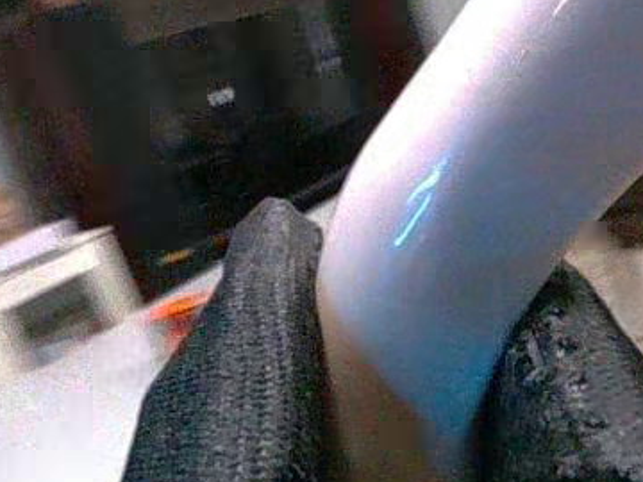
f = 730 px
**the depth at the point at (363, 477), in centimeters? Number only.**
7.7

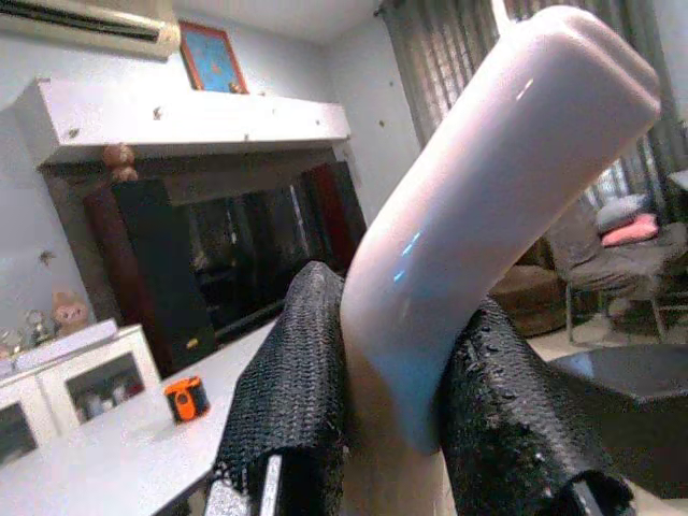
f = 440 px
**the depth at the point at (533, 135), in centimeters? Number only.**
6.1

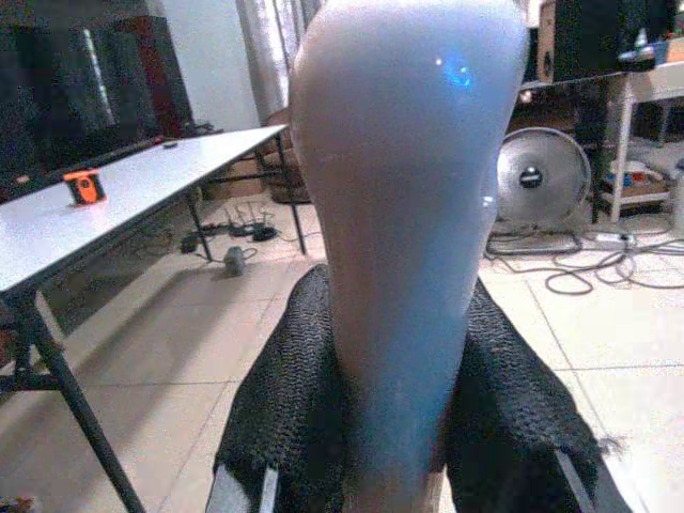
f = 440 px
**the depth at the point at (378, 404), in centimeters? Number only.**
6.2

